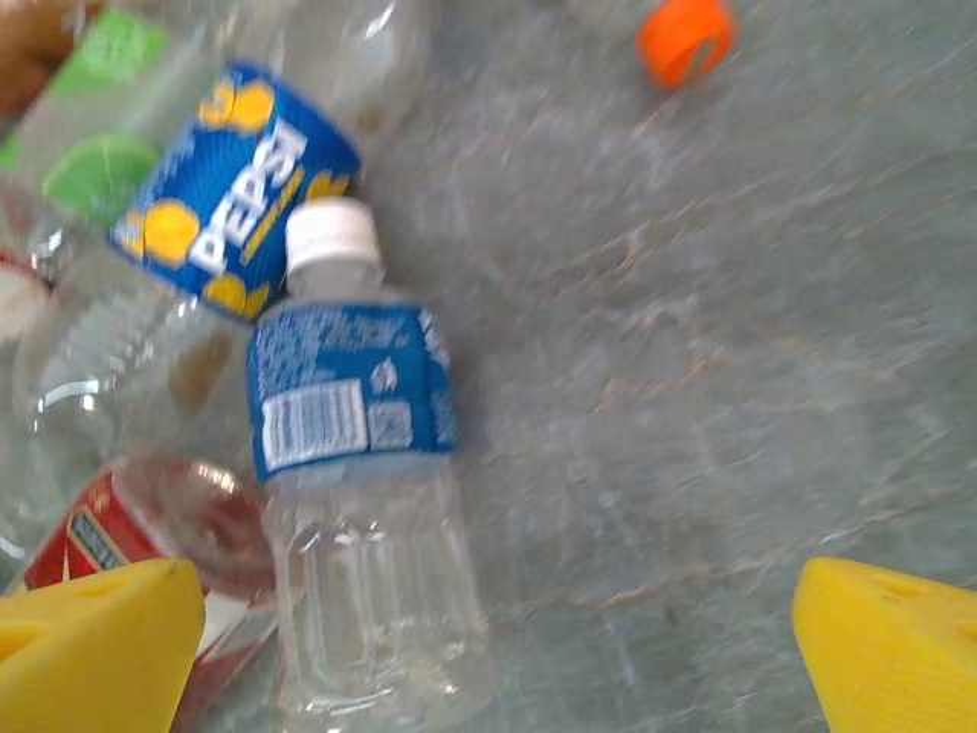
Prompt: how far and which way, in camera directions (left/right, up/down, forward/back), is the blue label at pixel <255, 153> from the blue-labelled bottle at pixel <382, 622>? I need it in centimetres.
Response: Left by 4.5 cm, up by 14.7 cm, forward by 1.7 cm

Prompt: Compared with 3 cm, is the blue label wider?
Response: Yes

